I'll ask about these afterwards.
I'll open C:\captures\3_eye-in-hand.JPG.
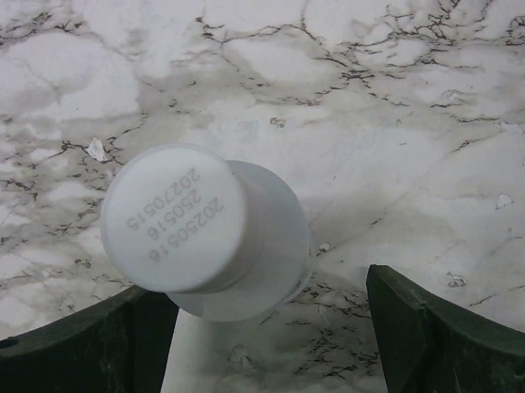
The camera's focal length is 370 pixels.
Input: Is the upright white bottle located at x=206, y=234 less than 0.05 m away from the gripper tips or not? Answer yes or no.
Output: no
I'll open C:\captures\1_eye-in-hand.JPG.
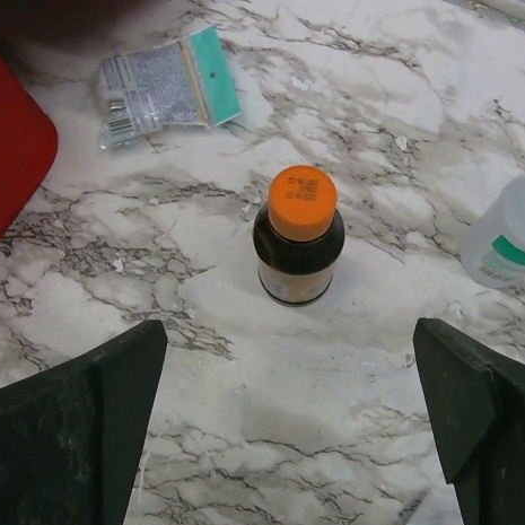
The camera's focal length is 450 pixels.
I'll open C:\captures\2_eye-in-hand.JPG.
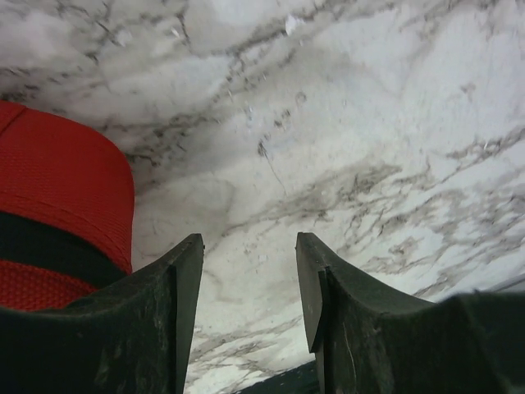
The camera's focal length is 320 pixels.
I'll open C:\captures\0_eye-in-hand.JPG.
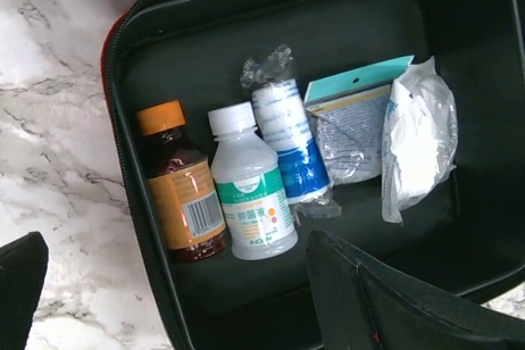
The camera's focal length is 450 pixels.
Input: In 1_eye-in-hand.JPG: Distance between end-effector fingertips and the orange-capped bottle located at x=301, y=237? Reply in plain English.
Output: Roughly 0.052 m.
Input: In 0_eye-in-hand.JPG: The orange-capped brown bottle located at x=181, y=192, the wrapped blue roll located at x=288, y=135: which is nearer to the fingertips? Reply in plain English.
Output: That would be the orange-capped brown bottle.
